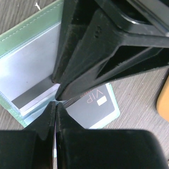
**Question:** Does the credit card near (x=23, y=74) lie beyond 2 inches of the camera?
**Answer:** yes

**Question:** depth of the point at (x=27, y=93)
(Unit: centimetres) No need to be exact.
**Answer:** The point at (x=27, y=93) sits about 13 centimetres away.

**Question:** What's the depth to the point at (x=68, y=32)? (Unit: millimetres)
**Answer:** I'd estimate 101 millimetres.

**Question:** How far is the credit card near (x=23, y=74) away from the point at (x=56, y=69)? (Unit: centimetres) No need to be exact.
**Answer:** Approximately 3 centimetres.

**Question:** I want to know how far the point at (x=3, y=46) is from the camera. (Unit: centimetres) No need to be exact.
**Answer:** Approximately 11 centimetres.

